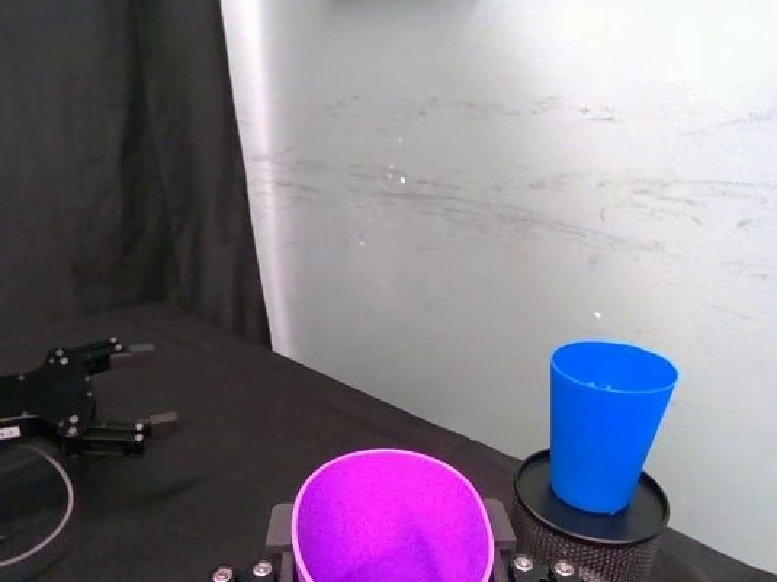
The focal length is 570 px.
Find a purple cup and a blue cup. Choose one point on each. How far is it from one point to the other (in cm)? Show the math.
Purple cup: pixel (394, 549), depth ≈ 17.1 cm
Blue cup: pixel (619, 404), depth ≈ 27.7 cm
Difference across the image ≈ 12.2 cm
Depth difference = 27.7 − 17.1 = 10.6 cm
Total distance = √(difference across the image² + depth difference²) = √(12.2² + 10.6²) = 16.2 cm
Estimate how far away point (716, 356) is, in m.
0.643
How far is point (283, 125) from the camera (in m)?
1.003
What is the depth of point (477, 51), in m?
0.724
